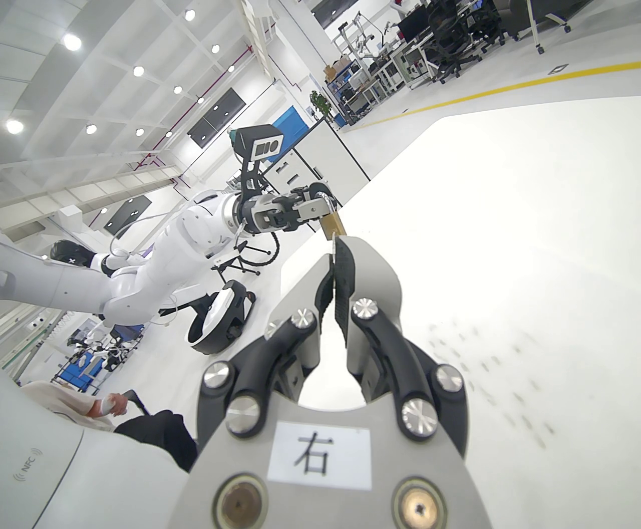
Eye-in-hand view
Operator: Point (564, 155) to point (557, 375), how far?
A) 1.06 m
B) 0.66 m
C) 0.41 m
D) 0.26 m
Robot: D)
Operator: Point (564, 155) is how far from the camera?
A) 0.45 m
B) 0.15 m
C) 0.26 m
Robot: C)
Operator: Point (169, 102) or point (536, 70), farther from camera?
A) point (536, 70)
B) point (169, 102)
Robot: B)
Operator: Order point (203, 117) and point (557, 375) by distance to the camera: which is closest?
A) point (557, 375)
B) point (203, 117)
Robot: A)
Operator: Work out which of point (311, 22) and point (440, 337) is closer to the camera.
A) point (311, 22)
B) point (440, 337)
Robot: B)
